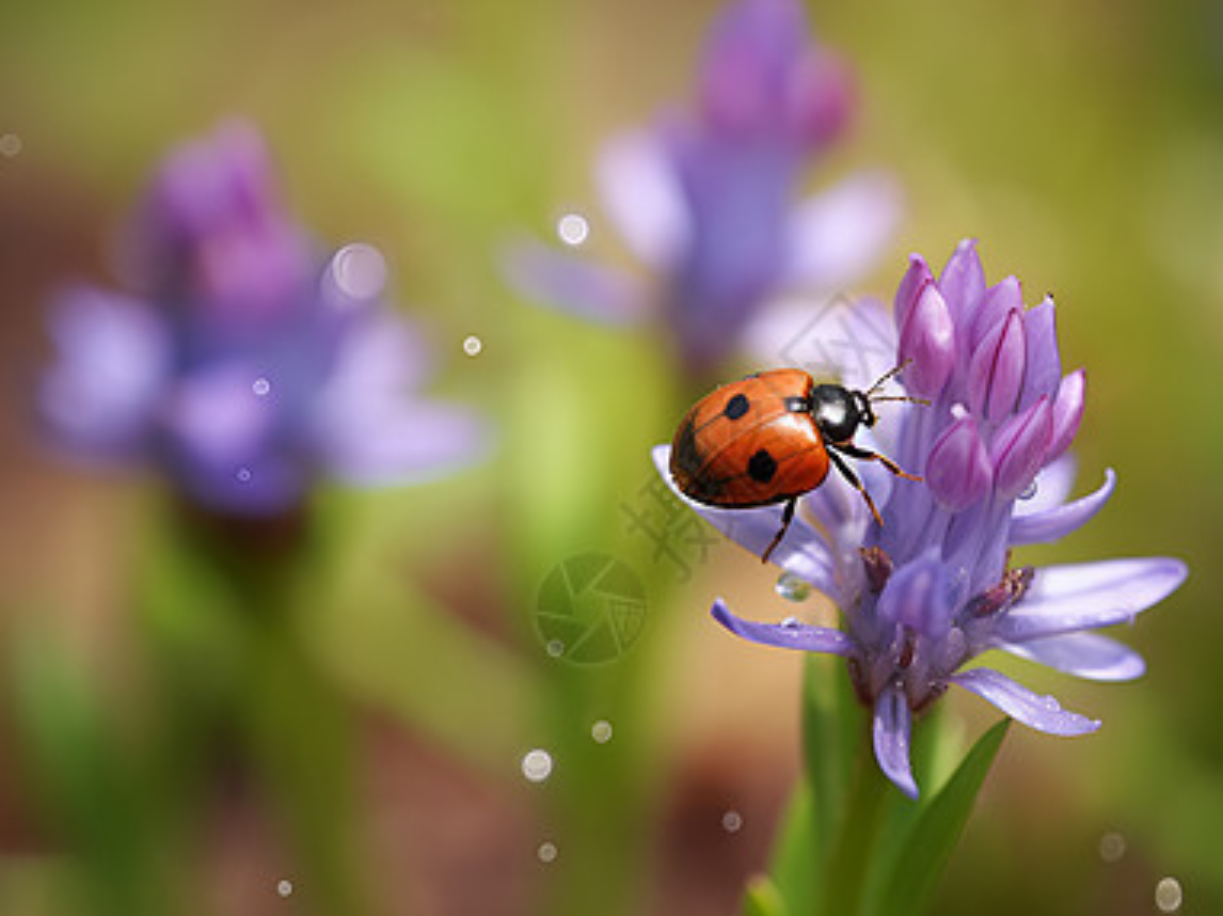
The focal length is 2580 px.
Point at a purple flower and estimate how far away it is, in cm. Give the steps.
Position in the image: (955, 523)
Edge pixels: (917, 792), (974, 248)
Apparent size = sqrt((974 - 917)^2 + (792 - 248)^2) = 547 px
True size ≈ 2.0 cm
Distance from the camera = focal length * true size / apparent size = 2580 * 2.0 / 547 = 9.4 cm
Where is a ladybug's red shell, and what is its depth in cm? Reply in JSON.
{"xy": [750, 443], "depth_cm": 10.1}
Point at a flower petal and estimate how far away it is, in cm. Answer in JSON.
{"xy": [1090, 597], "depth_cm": 9.7}
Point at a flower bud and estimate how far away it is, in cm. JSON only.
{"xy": [926, 344], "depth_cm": 9.4}
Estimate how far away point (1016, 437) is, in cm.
9.4
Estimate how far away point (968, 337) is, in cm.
9.5
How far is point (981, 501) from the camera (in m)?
0.096
